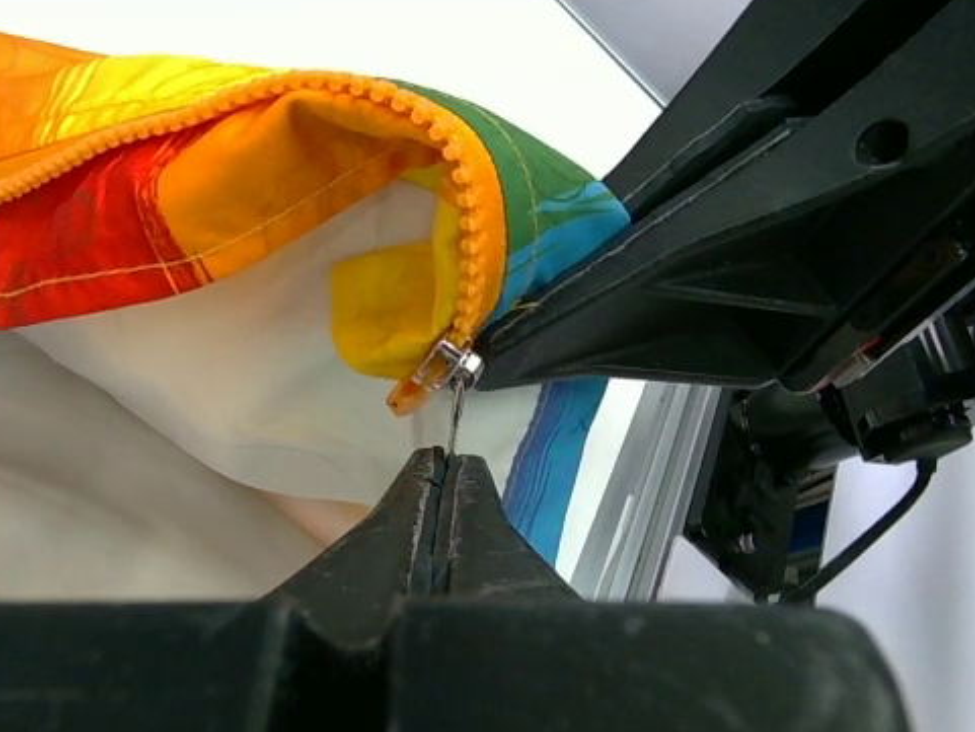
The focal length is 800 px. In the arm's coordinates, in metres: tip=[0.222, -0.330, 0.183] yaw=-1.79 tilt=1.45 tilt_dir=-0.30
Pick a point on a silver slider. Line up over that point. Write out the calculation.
Silver slider: pixel (436, 370)
Spot straight below the gripper: (187, 643)
Error right in the image: about -0.009 m, after correcting for the viewing angle (in raw pixels, the point is right of the landing spot)
Error up in the image: about 0.014 m
Image right, in the arm's axes = (cos(yaw), sin(yaw)) = (cos(-1.79), sin(-1.79)) = (-0.217, -0.976)
Image up, in the arm's axes = (-sin(yaw), cos(yaw)) = (0.976, -0.217)
Move = error right * image right + error up * image up = -0.009 * (-0.217, -0.976) + 0.014 * (0.976, -0.217) = (0.016, 0.006) m
New position = tip + move = (0.222, -0.330) + (0.016, 0.006) = (0.238, -0.324) m
Distance to move = sqrt(0.016^2 + 0.006^2) = 0.017 m
Lined up before moving (within 0.02 m)? 0.017 < 0.02, so yes
